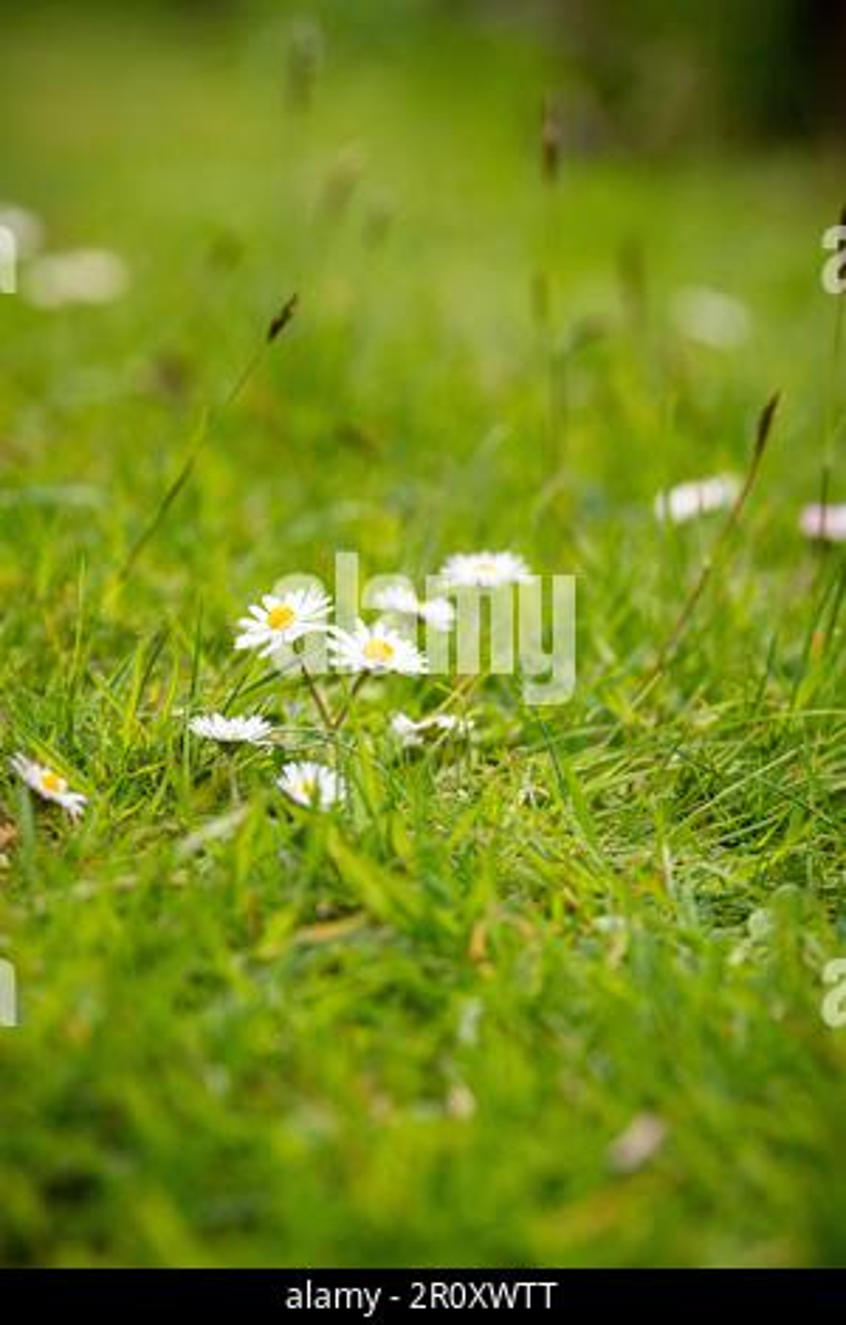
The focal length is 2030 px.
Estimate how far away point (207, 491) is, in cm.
56.1
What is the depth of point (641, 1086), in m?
0.369
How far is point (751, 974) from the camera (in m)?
0.396
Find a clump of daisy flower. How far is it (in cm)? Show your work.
Pixel: (77, 277)
Edge pixels: (23, 286), (128, 272)
Size in the image = √((128 − 23)² + (286 − 272)²) = 106 px
Physical size ≈ 4.0 cm
Distance = focal length × physical size / size in the image = 2030 × 4.0 / 106 = 76.6 cm
